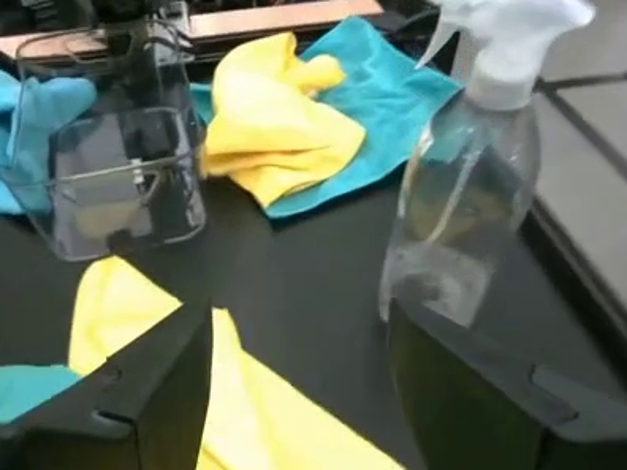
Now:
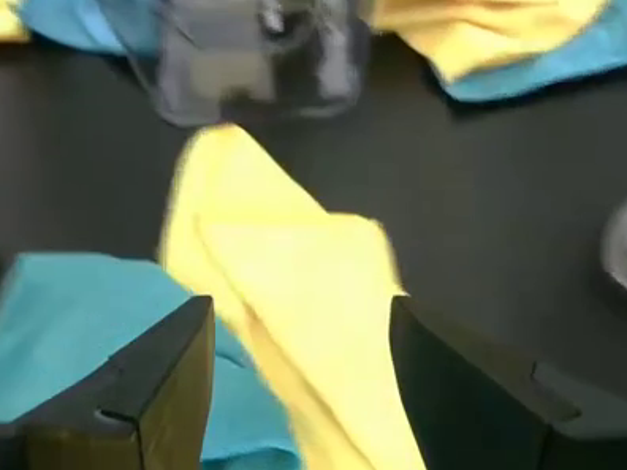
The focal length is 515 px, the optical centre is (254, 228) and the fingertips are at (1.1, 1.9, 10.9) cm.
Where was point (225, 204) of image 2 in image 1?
[113, 314]
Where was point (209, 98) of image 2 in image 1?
[97, 239]
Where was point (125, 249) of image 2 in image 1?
[39, 360]
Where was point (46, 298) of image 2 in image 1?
out of view
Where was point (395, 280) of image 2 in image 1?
[243, 349]
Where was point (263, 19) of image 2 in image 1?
[133, 180]
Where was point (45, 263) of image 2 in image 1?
out of view
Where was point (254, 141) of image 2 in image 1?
[130, 265]
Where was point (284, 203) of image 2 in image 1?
[157, 307]
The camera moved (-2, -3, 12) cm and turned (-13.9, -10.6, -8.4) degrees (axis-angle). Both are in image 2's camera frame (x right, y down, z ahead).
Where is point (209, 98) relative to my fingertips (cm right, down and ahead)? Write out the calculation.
In image 1: (97, 239)
Lens distortion: small
Corrected for the turn = (97, 239) rotated by (13.9, 10.6, 8.4) degrees = (203, 98)
Disparity in x = 203 - 209 = -6 px, too small to triangulate
Depth ≈ 34.5 cm
Right of the camera = (x - centre x) * depth / focal length = (209 - 254) * 34.5 / 515 = -3.0 cm
Down from the camera = (y - centre y) * depth / focal length = (98 - 228) * 34.5 / 515 = -8.7 cm
Offset = (right, down, depth) - fingertips = (-3.0, -8.7, 34.5) - (1.1, 1.9, 10.9) = (-4.1, -10.6, 23.6) cm
Between the fingers? no
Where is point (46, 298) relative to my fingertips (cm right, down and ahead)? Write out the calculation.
In image 1: out of view, so can't triangulate
Depth ≈ 27.6 cm
Right of the camera = (x - centre x) * depth / focal length = (46 - 254) * 27.6 / 515 = -11.1 cm
Down from the camera = (y - centre y) * depth / focal length = (298 - 228) * 27.6 / 515 = 3.8 cm
Offset = (right, down, depth) - fingertips = (-11.1, 3.8, 27.6) - (1.1, 1.9, 10.9) = (-12.2, 1.9, 16.7) cm
Between the fingers? no
